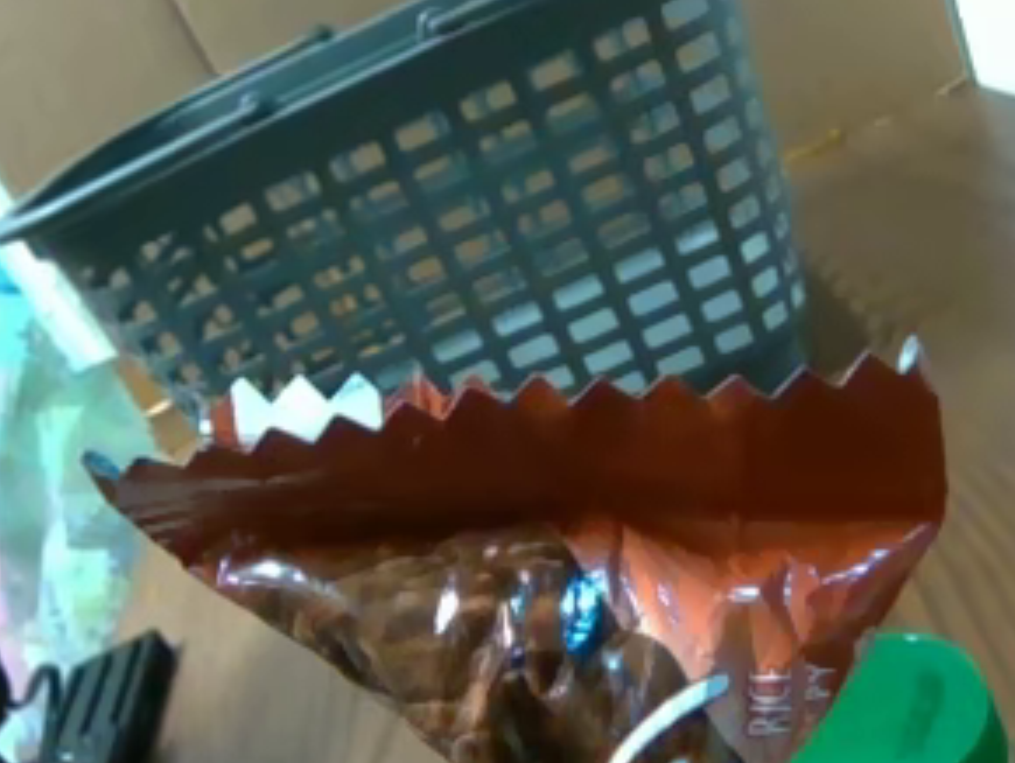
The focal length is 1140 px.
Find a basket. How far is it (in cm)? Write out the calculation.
Pixel: (463, 197)
Opposite edges: (27, 241), (767, 126)
Size in pixels = sqrt((767 - 27)^2 + (241 - 126)^2) = 749 px
Real size ≈ 37.5 cm
Distance = focal length * real size / size in pixels = 1140 * 37.5 / 749 = 57.1 cm
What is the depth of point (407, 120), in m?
0.548
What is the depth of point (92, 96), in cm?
89.0
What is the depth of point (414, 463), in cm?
9.0
